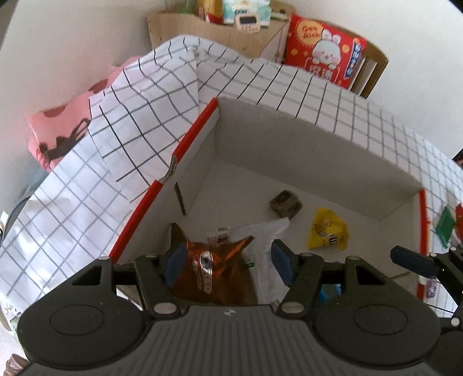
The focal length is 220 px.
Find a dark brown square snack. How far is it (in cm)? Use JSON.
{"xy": [285, 204], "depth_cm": 25.2}
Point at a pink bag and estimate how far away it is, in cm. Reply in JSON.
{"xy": [58, 136], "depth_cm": 30.1}
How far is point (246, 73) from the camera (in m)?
0.41
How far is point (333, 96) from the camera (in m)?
0.40
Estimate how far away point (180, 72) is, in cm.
35.6
